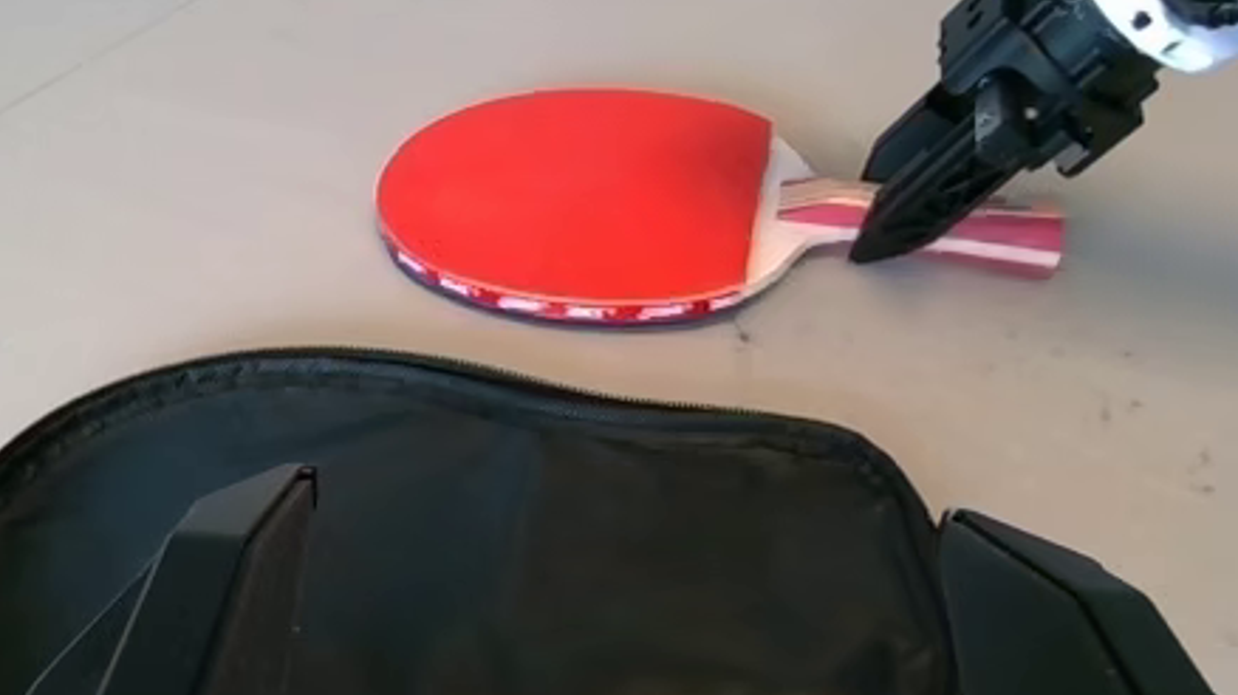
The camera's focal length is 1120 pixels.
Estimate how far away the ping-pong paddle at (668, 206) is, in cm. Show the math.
Real size ≈ 17.9 cm
Edge pixels: (380, 206), (866, 206)
Size in the image = 866 - 380 = 486 px
Depth = focal length * real size / size in the image = 1120 * 17.9 / 486 = 41.3 cm
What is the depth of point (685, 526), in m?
0.307
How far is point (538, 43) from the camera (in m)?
0.528
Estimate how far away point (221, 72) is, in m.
0.522
